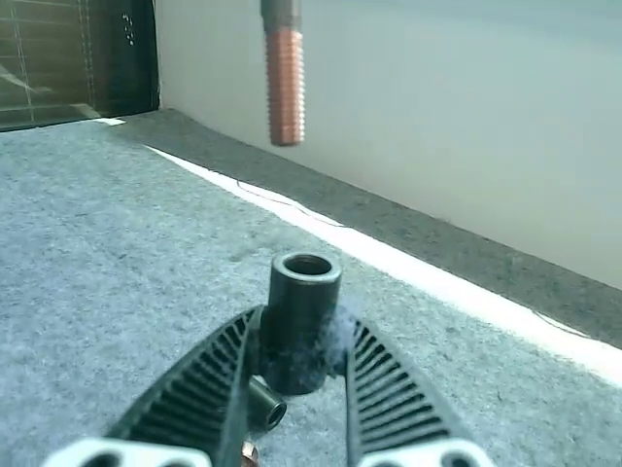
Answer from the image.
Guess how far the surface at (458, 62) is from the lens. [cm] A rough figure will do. 44
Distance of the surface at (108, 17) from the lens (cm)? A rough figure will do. 66
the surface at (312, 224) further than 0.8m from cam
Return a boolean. False
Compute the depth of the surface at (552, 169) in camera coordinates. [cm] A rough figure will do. 42
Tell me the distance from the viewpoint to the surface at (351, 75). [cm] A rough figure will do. 52
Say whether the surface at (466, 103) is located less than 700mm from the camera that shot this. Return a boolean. True
